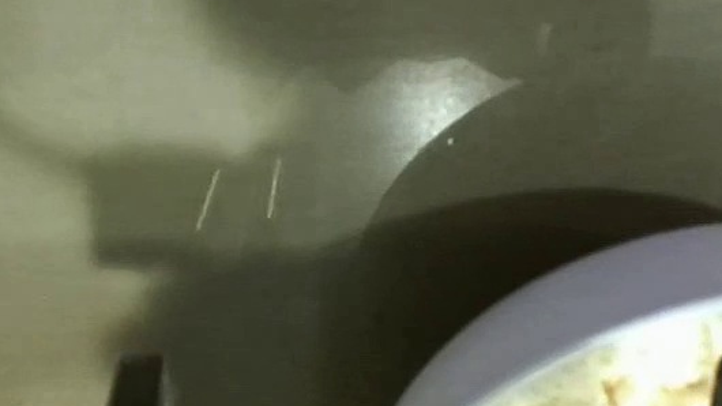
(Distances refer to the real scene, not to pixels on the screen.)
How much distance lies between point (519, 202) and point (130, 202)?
0.091m

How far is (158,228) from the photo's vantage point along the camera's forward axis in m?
0.239

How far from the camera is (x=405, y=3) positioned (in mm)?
217

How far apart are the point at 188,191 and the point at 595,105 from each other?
0.093 m

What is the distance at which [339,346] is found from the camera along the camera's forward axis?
0.825ft

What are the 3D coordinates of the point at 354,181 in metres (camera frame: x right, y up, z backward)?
(-0.002, 0.005, -0.234)

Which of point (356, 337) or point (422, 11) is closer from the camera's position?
point (422, 11)

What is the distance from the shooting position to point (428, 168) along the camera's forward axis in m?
0.232

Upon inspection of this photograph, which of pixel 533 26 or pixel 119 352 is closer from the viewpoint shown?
pixel 533 26

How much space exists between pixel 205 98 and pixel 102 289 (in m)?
0.057

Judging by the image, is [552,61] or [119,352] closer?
[552,61]

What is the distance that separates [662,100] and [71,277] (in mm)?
143

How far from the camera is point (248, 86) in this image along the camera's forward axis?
0.737 feet

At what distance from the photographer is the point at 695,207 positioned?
0.775 ft

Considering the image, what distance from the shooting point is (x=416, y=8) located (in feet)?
0.715

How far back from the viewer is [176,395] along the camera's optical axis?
0.258 m

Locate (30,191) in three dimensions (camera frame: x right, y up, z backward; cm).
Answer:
(-7.9, 0.3, -23.5)

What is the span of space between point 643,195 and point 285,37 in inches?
3.48

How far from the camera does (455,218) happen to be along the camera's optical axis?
23.7 cm

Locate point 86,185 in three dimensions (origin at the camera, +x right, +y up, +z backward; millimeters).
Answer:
(-66, 4, -234)
